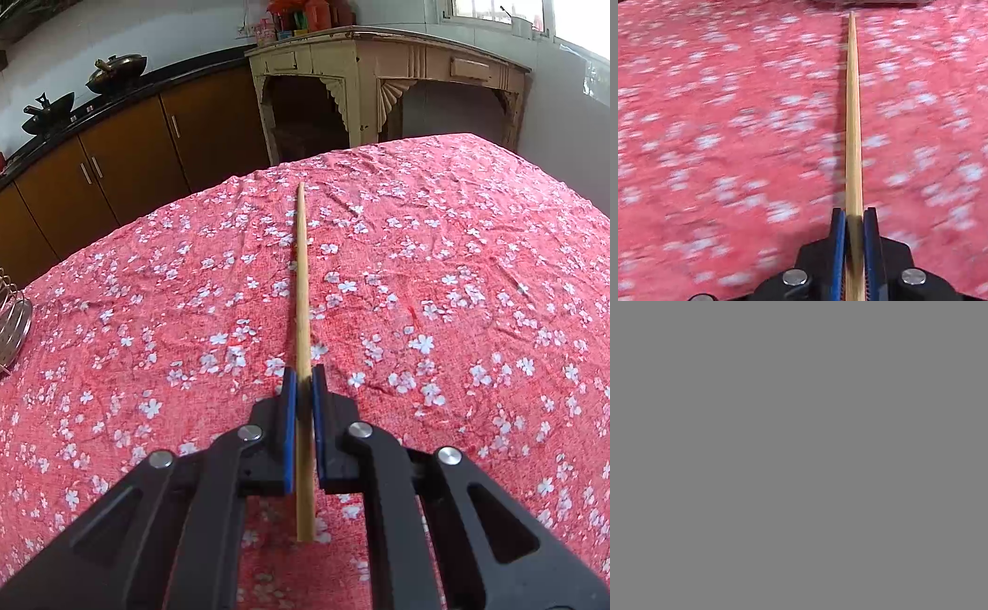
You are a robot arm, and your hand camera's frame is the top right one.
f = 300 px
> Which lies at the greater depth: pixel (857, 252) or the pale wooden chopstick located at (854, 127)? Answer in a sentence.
The pale wooden chopstick located at (854, 127) is more distant.
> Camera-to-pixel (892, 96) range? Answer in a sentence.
It's 167 millimetres away.
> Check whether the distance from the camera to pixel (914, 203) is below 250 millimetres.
yes
